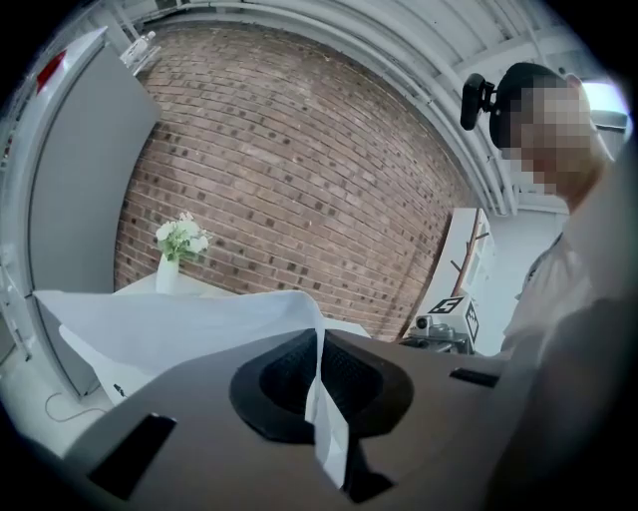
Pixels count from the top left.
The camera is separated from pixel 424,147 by 892 mm.
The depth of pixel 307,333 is 96 mm.
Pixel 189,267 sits 628 mm from the camera.
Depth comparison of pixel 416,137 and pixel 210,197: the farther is pixel 416,137.
